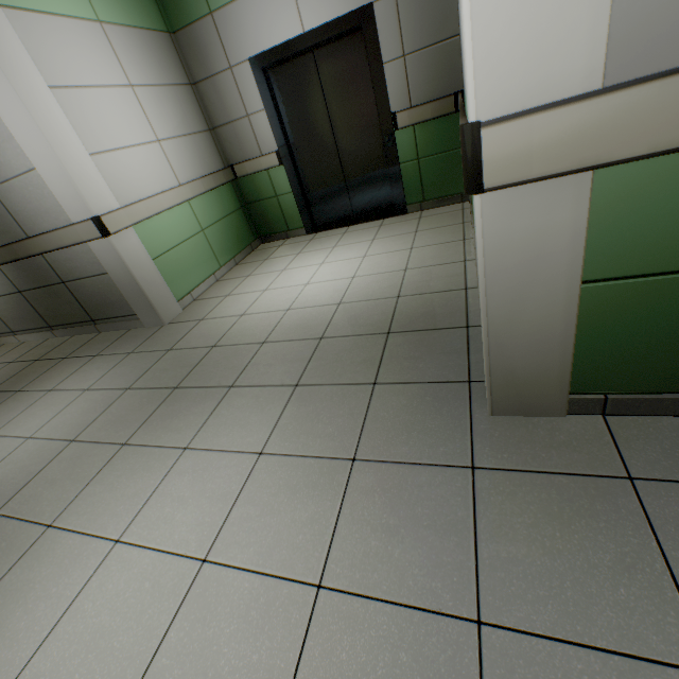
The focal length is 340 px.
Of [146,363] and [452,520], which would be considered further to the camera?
[146,363]

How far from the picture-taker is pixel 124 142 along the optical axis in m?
3.32

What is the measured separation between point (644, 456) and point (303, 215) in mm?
4566

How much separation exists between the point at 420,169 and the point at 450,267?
199 cm

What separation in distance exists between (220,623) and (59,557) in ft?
3.12

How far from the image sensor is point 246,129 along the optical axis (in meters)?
4.43

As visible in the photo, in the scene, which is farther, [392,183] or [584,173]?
[392,183]

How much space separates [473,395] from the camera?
1647 mm

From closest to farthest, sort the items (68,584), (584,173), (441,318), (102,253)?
(584,173), (68,584), (441,318), (102,253)

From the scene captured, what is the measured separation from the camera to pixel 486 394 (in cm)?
154

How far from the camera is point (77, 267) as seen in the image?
346cm

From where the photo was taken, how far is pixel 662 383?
4.08 feet

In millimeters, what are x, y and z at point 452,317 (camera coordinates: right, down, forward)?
(744, -143, 2236)

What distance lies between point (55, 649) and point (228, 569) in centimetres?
65

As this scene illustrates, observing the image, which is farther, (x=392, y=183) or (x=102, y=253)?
(x=392, y=183)

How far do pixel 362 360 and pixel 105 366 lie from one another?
2.52m

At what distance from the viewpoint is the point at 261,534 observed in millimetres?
1360

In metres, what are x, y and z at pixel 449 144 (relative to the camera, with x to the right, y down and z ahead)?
(1.27, -2.26, 3.94)

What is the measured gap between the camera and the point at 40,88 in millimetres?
2660

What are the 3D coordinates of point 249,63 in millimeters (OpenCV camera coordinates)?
(-1046, -3224, 3961)

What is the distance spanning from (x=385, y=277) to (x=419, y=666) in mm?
2576

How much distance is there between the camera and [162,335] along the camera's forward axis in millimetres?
3365

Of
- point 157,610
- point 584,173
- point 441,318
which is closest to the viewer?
point 584,173
